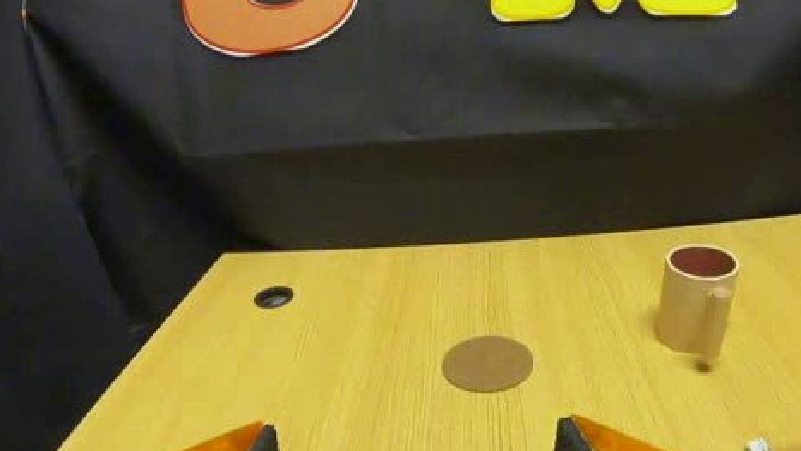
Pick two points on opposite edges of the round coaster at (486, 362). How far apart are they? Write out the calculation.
True size ≈ 8.4 cm
Edge pixels: (443, 364), (532, 364)
Size in pixels = 532 - 443 = 89 px
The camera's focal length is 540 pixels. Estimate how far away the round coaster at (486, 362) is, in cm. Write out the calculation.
Distance from the camera = focal length · true size / size in pixels = 540 · 8.4 / 89 = 51.0 cm
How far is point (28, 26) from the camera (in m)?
0.803
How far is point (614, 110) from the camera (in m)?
0.786
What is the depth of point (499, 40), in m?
0.778
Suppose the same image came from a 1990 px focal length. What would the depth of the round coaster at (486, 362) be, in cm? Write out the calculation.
Distance from the camera = focal length · true size / size in pixels = 1990 · 8.4 / 89 = 187.8 cm
